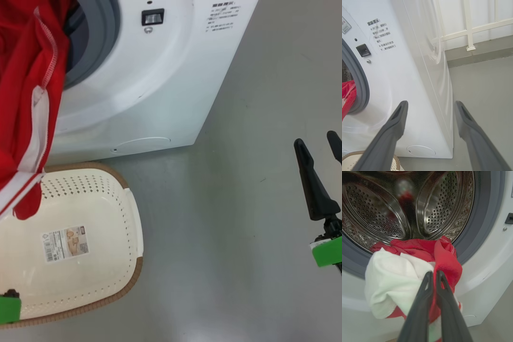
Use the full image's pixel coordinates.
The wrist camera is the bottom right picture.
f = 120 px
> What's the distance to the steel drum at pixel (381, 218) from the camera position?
around 528 millimetres
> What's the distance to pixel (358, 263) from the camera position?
around 232 millimetres
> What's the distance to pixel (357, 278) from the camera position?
around 242 millimetres
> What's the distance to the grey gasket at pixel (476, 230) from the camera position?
around 242 millimetres
